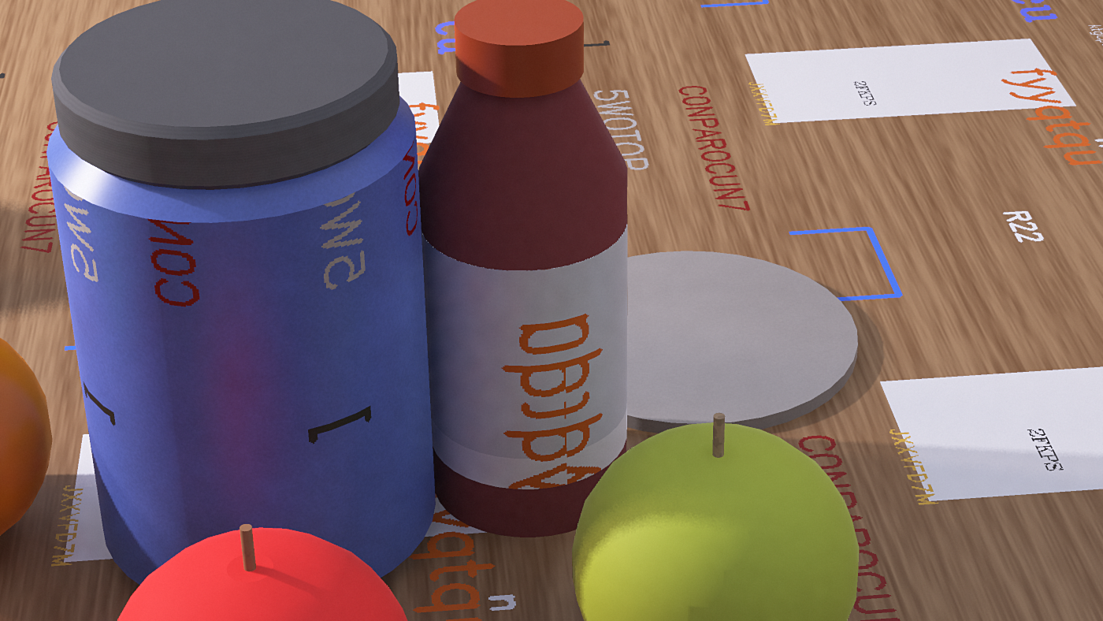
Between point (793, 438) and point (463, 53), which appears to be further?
point (793, 438)

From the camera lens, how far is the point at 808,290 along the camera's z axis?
65.0 centimetres

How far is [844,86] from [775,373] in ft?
0.645

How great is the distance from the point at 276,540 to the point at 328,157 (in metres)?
0.083

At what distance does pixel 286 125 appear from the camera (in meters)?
0.465

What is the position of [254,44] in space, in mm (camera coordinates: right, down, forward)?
(-67, -60, 498)

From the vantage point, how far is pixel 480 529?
55.9 centimetres

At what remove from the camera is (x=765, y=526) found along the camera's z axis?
0.469 meters

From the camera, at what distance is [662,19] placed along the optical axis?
83.1cm

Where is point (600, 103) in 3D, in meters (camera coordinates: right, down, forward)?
(0.017, -0.072, 0.769)

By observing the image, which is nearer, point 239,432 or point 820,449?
point 239,432

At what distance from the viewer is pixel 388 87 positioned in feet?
1.596

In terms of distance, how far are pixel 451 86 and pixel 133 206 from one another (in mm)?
321

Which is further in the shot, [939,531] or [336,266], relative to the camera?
[939,531]

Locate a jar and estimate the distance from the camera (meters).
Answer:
(246,277), 0.476 meters

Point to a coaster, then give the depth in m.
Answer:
(730, 341), 0.627 m

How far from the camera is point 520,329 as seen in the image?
524 millimetres

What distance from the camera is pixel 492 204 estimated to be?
51.0cm

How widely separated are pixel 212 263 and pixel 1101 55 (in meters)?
0.431
